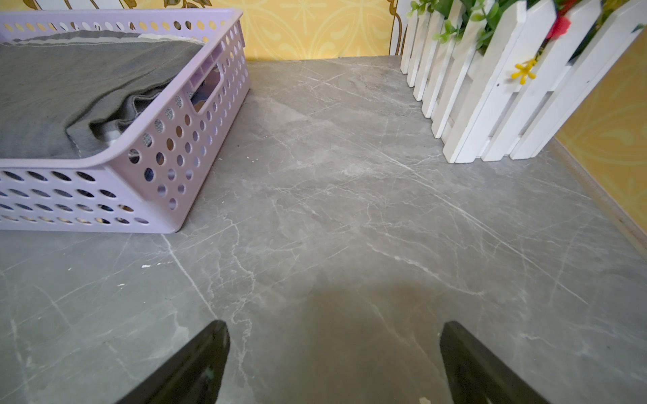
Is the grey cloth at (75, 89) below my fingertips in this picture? No.
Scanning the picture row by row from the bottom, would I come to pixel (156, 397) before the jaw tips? Yes.
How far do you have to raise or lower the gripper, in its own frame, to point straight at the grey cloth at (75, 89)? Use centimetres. Move 8.2 cm up.
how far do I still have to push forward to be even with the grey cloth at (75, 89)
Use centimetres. Approximately 16.6 cm.
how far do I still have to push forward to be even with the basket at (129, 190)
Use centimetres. Approximately 6.5 cm.
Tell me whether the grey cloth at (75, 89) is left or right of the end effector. Pretty sure it's left.
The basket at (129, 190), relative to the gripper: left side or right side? I'd say left.
